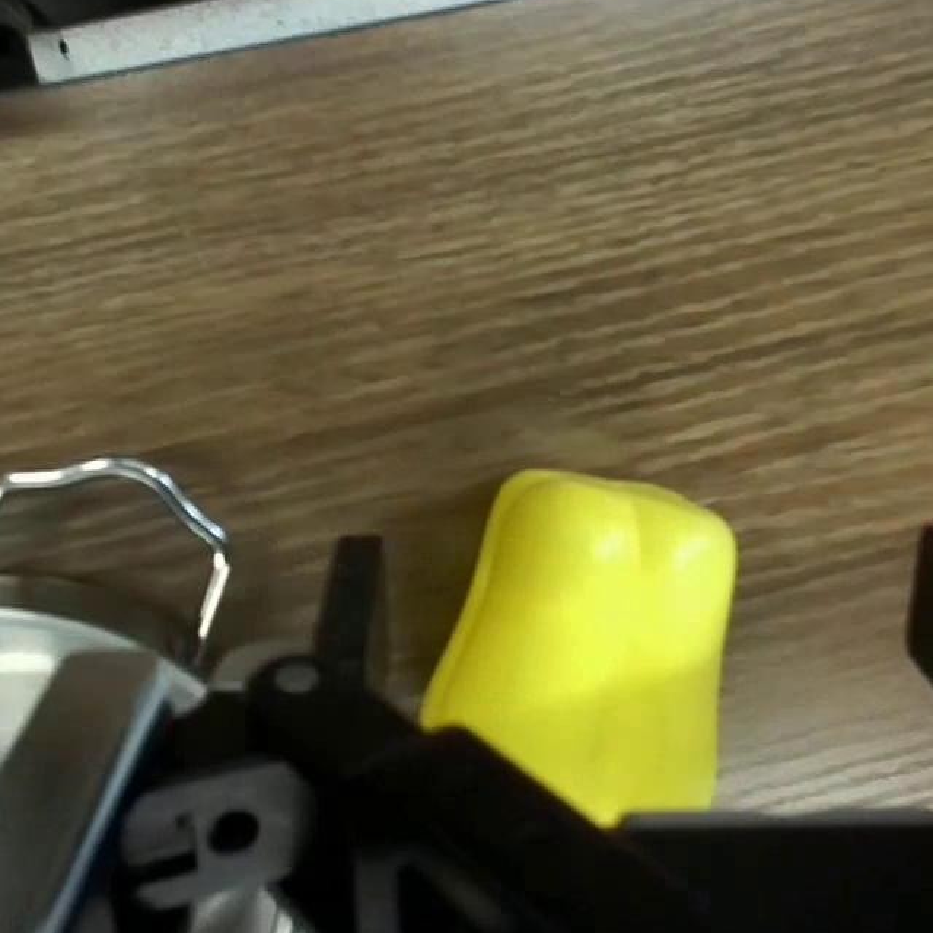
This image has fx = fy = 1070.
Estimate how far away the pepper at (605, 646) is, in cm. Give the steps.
Physical size ≈ 4.2 cm
Opposite edges: (466, 597), (719, 687)
Size in the image = √((719 − 466)² + (687 − 597)²) = 269 px
Depth = focal length × physical size / size in the image = 1070 × 4.2 / 269 = 16.7 cm
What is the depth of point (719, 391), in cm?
19.9
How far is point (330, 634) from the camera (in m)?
0.13
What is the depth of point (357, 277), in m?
0.18
